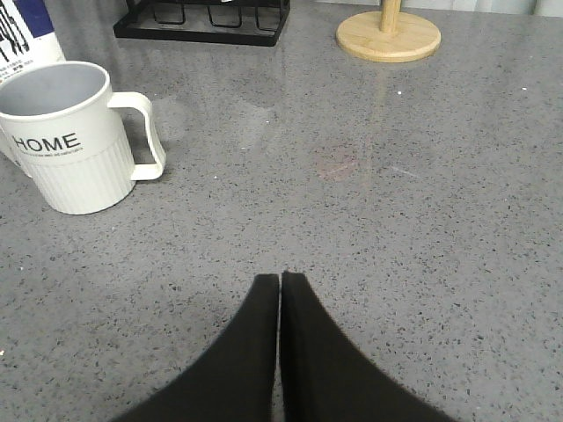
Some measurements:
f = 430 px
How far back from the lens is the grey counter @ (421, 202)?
36.1cm
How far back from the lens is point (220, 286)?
30.7cm
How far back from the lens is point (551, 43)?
55.7cm
